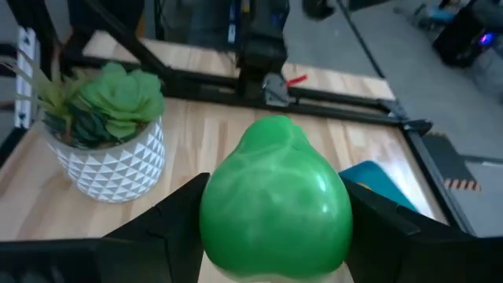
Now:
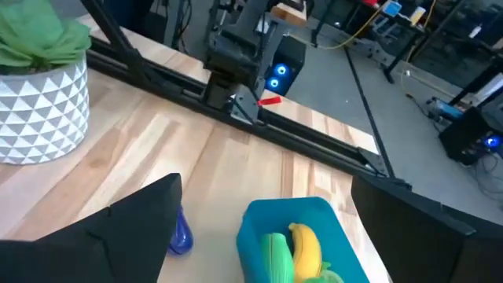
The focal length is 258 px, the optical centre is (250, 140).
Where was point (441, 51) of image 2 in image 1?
out of view
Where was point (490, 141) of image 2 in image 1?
[483, 39]
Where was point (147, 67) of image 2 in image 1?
[181, 78]
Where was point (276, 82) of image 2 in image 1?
hidden
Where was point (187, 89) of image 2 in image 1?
[220, 87]
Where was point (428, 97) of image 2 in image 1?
[416, 5]
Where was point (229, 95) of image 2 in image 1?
[262, 85]
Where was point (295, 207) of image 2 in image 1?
[351, 173]
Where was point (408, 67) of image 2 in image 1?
out of view
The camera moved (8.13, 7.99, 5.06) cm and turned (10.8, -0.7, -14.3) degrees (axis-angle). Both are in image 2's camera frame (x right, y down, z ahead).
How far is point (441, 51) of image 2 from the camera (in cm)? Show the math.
In image 1: out of view, so can't triangulate
Depth ≈ 432.8 cm
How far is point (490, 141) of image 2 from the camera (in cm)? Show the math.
In image 1: (483, 39)
Lens distortion: small
Without the rotation = (483, 39) rotated by (-10.8, 0.7, 14.3) degrees = (492, 149)
Disparity in y = 149 − 141 = 8 px, too small to triangulate
Depth ≈ 266.3 cm
